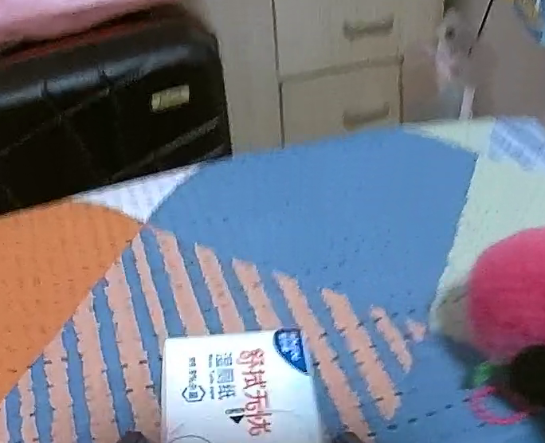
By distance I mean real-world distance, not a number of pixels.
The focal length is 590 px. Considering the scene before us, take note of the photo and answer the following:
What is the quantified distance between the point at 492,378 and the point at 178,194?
0.502 ft

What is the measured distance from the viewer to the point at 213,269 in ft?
0.738

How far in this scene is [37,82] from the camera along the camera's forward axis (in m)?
0.670

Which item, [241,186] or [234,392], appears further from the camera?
[241,186]

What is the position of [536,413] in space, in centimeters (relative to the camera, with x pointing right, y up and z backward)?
(8.6, -5.9, -17.1)

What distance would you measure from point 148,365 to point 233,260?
0.055 meters

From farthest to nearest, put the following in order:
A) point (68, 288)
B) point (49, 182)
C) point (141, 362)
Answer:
point (49, 182) > point (68, 288) > point (141, 362)

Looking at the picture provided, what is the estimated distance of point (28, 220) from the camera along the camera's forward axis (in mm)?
254

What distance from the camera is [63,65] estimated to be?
683 mm

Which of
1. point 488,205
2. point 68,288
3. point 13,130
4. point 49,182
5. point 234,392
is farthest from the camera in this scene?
point 49,182

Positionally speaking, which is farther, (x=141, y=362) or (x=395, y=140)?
(x=395, y=140)

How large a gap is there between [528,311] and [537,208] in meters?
0.115

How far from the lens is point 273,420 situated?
0.480ft

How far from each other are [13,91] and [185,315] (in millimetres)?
570

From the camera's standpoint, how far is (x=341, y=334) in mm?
199

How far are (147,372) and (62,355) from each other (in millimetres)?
33

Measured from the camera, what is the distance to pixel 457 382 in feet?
0.597

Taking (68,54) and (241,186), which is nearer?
(241,186)

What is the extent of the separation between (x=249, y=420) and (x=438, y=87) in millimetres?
984

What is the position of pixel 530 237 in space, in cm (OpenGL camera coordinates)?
(7.7, -0.3, -16.7)

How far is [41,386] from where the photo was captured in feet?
0.608

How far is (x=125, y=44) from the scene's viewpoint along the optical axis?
0.704 m

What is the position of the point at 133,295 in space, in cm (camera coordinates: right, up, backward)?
(-5.2, -2.7, -21.6)
